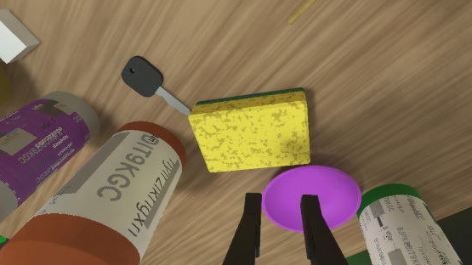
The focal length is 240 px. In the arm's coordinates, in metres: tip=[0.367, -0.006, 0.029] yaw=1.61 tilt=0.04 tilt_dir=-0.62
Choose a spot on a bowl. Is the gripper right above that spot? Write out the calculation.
Bowl: pixel (310, 181)
Where the gripper would land: (280, 138)
Error right in the picture: about 0.034 m
Error up in the picture: about -0.062 m
Picture right, in the arm's axes = (cos(yaw), sin(yaw)) = (cos(1.61), sin(1.61)) = (-0.039, 0.999)
Picture up, in the arm's axes = (-sin(yaw), cos(yaw)) = (-0.999, -0.039)
Move = error right * picture right + error up * picture up = 0.034 * (-0.039, 0.999) + (-0.062) * (-0.999, -0.039) = (0.061, 0.036) m
Target = tip + move = (0.367, -0.006) + (0.061, 0.036) = (0.428, 0.030) m
Distance to move = sqrt(0.061^2 + 0.036^2) = 0.071 m
Lined up (within 0.02 m)? 0.071 >= 0.02, so no
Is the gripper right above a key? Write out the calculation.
Key: pixel (150, 82)
Where the gripper would land: (280, 138)
Error right in the picture: about -0.100 m
Error up in the picture: about 0.030 m
Picture right, in the arm's axes = (cos(yaw), sin(yaw)) = (cos(1.61), sin(1.61)) = (-0.039, 0.999)
Picture up, in the arm's axes = (-sin(yaw), cos(yaw)) = (-0.999, -0.039)
Move = error right * picture right + error up * picture up = -0.100 * (-0.039, 0.999) + 0.030 * (-0.999, -0.039) = (-0.026, -0.101) m
Target = tip + move = (0.367, -0.006) + (-0.026, -0.101) = (0.341, -0.107) m
Distance to move = sqrt((-0.026)^2 + (-0.101)^2) = 0.104 m
Lined up (within 0.02 m)? 0.104 >= 0.02, so no
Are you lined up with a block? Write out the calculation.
Block: pixel (8, 36)
Where the gripper would land: (280, 138)
Error right in the picture: about -0.184 m
Error up in the picture: about 0.061 m
Picture right, in the arm's axes = (cos(yaw), sin(yaw)) = (cos(1.61), sin(1.61)) = (-0.039, 0.999)
Picture up, in the arm's axes = (-sin(yaw), cos(yaw)) = (-0.999, -0.039)
Move = error right * picture right + error up * picture up = -0.184 * (-0.039, 0.999) + 0.061 * (-0.999, -0.039) = (-0.054, -0.186) m
Target = tip + move = (0.367, -0.006) + (-0.054, -0.186) = (0.313, -0.192) m
Distance to move = sqrt((-0.054)^2 + (-0.186)^2) = 0.194 m
Lined up (within 0.02 m)? 0.194 >= 0.02, so no
